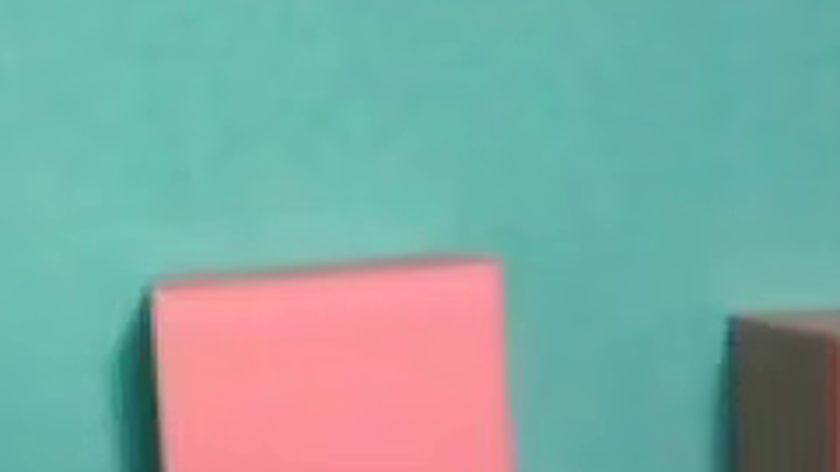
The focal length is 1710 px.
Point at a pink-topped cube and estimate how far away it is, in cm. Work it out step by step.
Location: (337, 417)
Edges: (161, 457), (510, 431)
Apparent size = sqrt((510 - 161)**2 + (457 - 431)**2) = 350 px
Real size ~ 2.9 cm
Depth = focal length * real size / apparent size = 1710 * 2.9 / 350 = 14.2 cm
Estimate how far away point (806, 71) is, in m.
0.171
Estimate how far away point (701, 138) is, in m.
0.171
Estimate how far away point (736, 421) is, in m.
0.172
